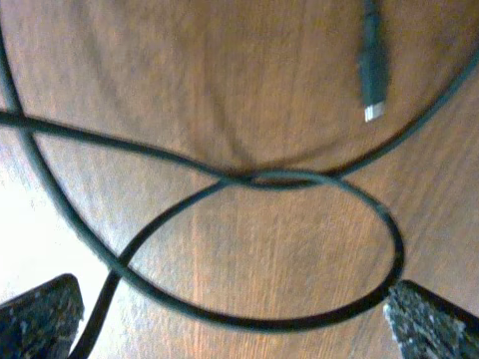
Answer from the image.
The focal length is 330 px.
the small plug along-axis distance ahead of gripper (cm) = 7.4
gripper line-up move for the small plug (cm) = right 5.7 / up 5.2
